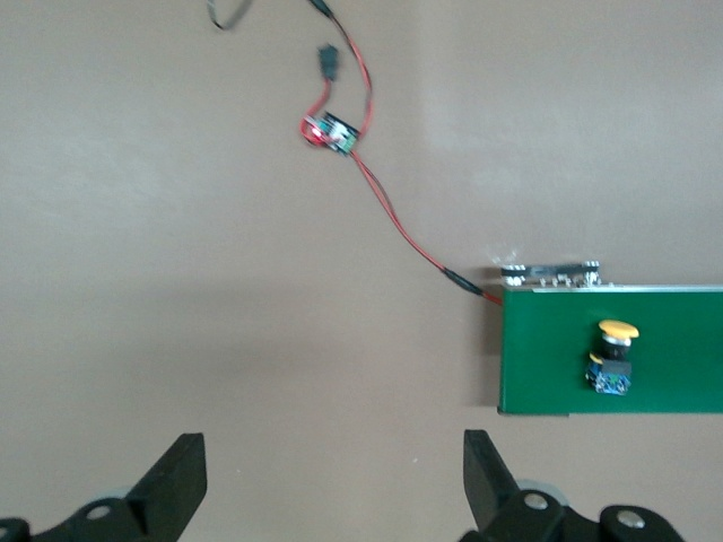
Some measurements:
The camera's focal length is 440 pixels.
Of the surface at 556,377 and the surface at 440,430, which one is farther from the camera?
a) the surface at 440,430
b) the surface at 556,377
a
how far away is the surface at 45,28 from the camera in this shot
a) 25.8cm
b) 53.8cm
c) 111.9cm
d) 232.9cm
b
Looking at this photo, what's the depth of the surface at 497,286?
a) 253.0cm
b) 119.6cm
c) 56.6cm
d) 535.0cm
c
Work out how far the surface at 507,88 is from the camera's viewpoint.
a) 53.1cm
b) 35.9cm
a
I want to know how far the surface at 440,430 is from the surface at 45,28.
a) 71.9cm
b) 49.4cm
a
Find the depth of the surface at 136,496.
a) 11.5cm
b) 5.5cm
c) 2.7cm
a
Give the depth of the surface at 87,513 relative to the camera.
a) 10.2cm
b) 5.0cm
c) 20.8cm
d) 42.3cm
a
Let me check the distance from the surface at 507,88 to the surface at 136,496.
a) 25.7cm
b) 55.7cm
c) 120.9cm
b
